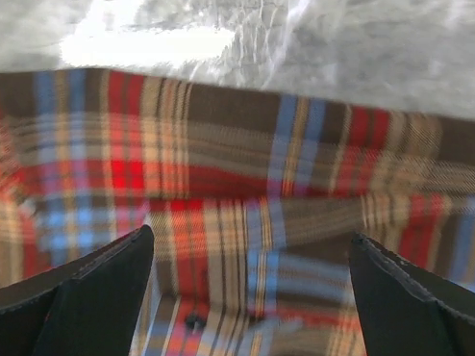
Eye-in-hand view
Report fingertip-to-plaid cloth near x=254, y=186 range. Use mm. Just the number.
49

